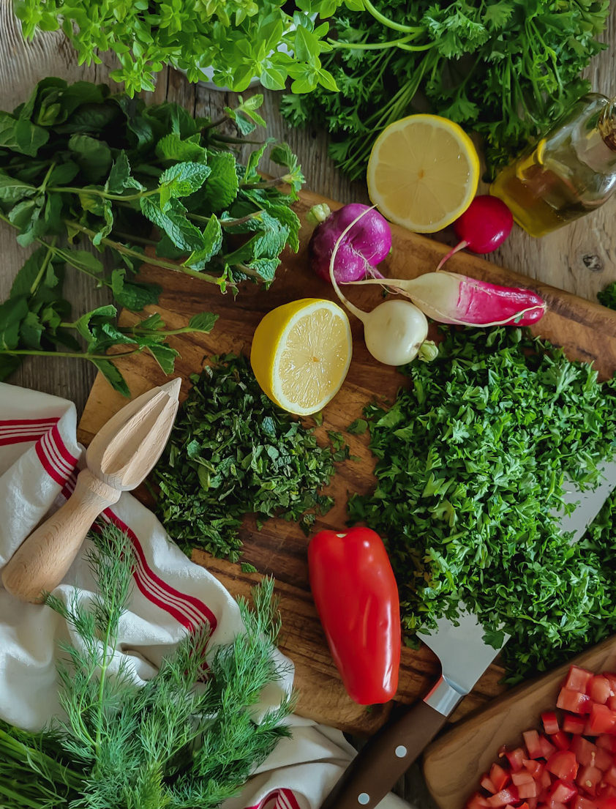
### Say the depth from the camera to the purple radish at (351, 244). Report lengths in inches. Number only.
20.9

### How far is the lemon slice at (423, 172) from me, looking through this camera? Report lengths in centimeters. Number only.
54.1

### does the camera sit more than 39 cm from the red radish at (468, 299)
yes

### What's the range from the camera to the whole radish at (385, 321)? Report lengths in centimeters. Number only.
53.2

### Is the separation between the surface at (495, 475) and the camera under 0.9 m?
yes

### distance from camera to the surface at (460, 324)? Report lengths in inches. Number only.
21.5

